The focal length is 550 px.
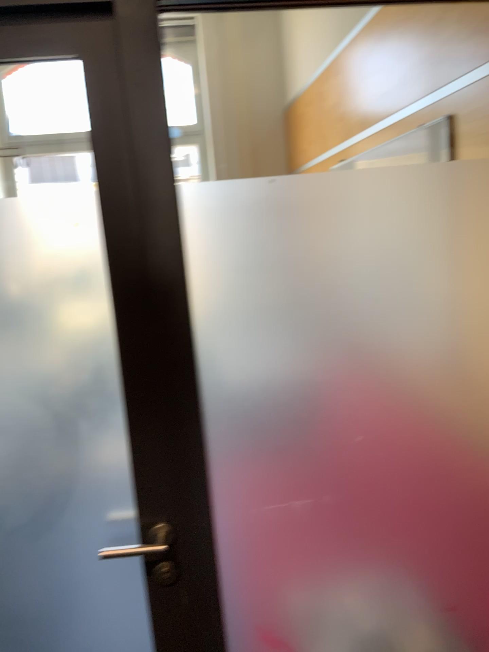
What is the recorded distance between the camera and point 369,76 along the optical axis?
274cm

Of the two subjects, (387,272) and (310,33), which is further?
(310,33)

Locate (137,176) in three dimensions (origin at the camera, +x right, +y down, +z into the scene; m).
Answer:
(-0.20, -0.27, 1.04)

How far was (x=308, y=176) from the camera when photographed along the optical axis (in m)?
1.15

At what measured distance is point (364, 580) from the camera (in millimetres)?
1246

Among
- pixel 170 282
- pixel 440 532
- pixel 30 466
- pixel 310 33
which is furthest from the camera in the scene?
pixel 310 33

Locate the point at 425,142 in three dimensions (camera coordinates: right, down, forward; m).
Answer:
(0.74, -0.72, 2.23)

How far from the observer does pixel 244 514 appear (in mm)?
1187

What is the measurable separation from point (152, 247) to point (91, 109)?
28 cm

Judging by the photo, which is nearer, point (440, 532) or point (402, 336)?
point (402, 336)

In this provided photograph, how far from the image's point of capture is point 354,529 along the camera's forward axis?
1.22 m

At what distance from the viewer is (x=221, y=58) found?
15.4 feet

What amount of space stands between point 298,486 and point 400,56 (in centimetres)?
201

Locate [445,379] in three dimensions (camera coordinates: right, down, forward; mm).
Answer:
(443, 133, 1200)

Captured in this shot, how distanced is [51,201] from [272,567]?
0.91 meters

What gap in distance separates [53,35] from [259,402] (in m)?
0.81

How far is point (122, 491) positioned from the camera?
1.17m

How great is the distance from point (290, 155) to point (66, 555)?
12.8 feet

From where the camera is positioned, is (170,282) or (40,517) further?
(40,517)

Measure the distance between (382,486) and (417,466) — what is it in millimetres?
93

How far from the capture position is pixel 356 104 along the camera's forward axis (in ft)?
9.64

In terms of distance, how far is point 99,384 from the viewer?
3.71ft

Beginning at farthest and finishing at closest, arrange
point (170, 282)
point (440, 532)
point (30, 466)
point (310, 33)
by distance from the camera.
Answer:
point (310, 33)
point (440, 532)
point (30, 466)
point (170, 282)
